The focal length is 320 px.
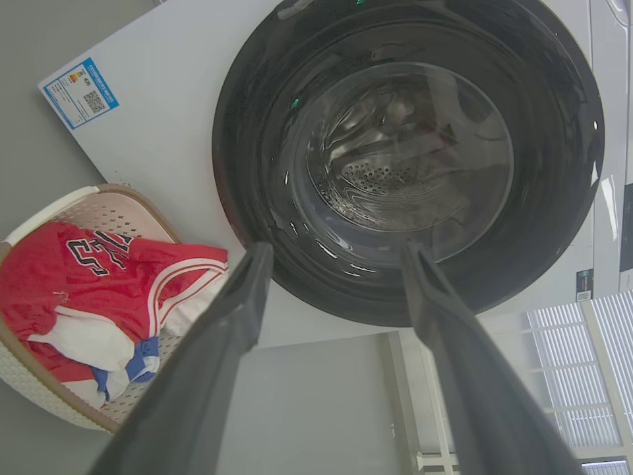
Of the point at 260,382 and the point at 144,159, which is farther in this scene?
the point at 260,382

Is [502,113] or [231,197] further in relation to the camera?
[231,197]

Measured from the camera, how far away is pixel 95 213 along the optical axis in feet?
1.605

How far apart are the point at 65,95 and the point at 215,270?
1.124 ft

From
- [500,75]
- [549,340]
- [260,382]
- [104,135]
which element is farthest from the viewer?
[549,340]

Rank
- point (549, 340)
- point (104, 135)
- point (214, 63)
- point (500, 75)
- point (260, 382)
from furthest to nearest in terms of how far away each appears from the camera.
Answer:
point (549, 340), point (260, 382), point (104, 135), point (214, 63), point (500, 75)

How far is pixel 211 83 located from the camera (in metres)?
0.434

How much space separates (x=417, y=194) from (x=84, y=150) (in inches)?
21.27

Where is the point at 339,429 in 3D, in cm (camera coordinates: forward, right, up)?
(112.5, 7.8, -66.5)

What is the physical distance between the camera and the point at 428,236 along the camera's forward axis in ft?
1.658

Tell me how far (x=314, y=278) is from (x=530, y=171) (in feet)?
1.140

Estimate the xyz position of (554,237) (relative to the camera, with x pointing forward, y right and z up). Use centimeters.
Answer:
(39.7, 31.6, 0.0)

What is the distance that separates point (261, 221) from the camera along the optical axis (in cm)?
49.3

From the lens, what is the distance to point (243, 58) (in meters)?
0.376

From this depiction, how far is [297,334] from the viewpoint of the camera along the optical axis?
0.686 meters

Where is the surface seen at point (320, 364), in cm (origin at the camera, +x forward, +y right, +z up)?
(113.0, 1.5, -43.9)

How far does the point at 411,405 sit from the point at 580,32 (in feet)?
6.544

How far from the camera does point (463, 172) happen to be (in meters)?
0.437

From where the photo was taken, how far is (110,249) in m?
0.522

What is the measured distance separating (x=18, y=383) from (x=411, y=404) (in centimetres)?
192.3

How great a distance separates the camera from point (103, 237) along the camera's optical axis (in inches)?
20.07

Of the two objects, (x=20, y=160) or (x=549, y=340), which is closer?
(x=20, y=160)

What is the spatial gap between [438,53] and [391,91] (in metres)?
0.078
